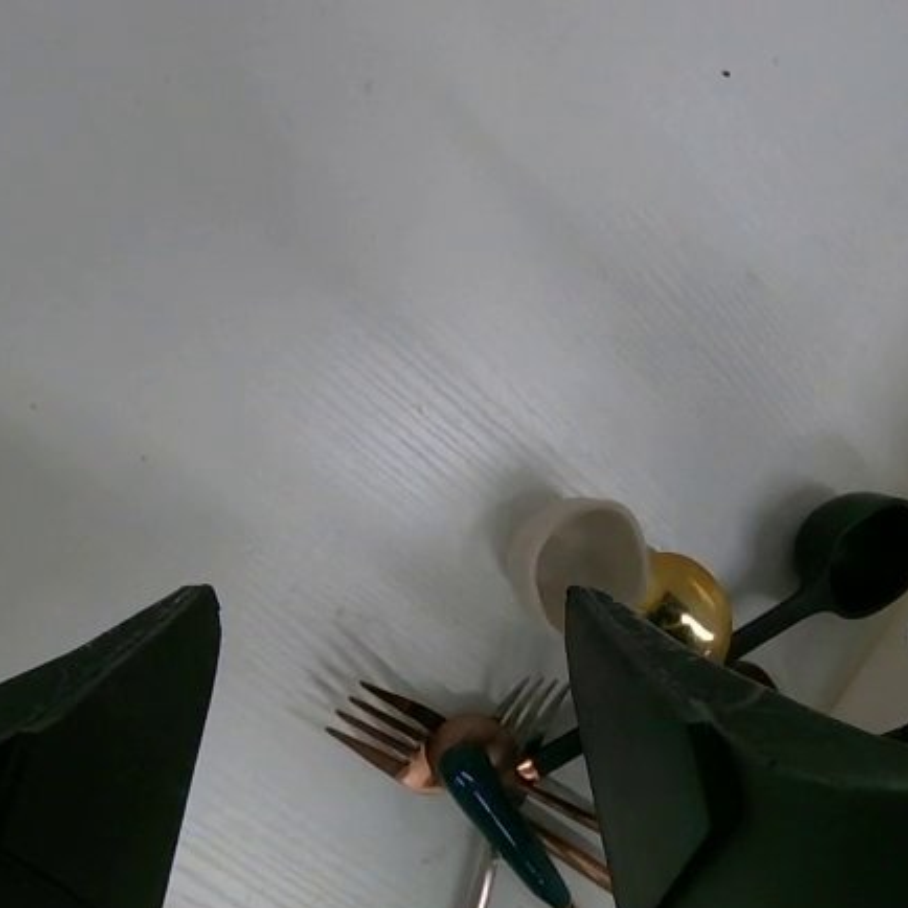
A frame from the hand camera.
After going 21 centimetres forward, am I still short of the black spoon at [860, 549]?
no
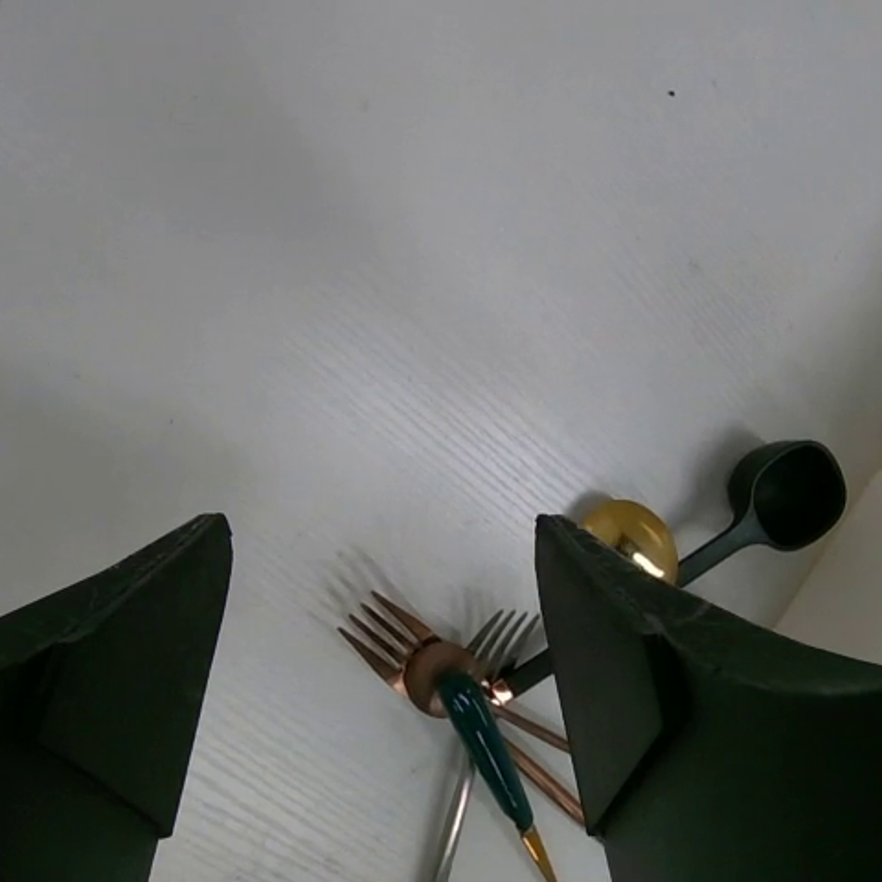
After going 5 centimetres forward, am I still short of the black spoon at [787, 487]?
yes
